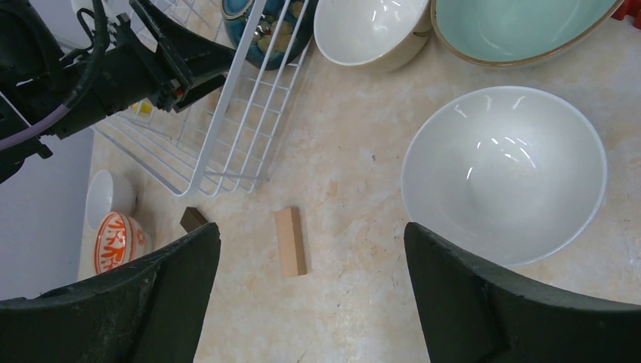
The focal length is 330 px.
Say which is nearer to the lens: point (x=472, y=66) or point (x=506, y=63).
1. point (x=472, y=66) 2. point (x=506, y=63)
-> 2.
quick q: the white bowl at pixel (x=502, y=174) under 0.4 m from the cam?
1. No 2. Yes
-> 2.
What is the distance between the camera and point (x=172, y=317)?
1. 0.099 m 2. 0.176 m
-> 1.
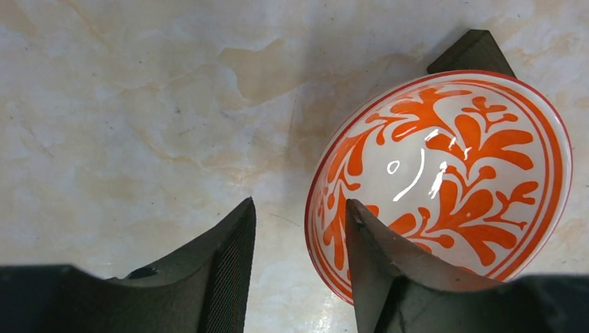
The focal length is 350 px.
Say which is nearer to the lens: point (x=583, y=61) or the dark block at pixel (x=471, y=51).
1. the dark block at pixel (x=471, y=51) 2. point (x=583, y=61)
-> 1.
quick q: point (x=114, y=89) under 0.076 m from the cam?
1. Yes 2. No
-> 2.
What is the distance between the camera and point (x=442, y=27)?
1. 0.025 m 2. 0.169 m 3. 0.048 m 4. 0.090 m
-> 2.
